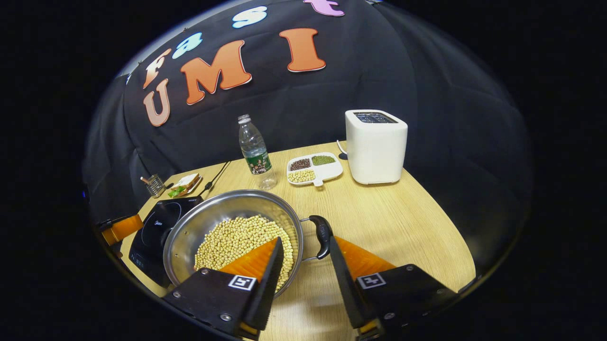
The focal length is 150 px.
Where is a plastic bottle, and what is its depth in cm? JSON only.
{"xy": [249, 135], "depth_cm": 32.3}
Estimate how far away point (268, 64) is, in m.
0.450
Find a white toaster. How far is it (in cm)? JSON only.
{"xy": [376, 130], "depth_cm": 25.2}
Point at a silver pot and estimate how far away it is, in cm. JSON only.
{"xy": [243, 202], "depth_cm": 27.5}
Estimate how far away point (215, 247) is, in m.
0.218
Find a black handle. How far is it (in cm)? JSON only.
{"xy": [325, 232], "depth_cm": 15.7}
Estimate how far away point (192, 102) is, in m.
0.487
